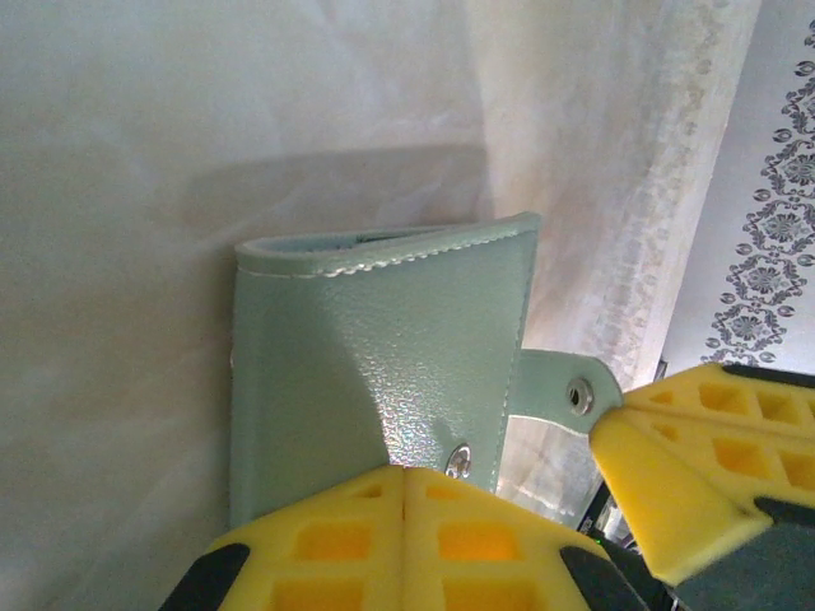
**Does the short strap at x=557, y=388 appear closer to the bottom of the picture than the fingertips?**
no

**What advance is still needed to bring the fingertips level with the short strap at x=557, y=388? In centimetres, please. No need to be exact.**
4 cm

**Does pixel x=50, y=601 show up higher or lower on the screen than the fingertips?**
lower

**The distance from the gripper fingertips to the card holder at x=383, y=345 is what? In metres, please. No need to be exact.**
0.03 m

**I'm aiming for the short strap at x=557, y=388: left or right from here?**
right

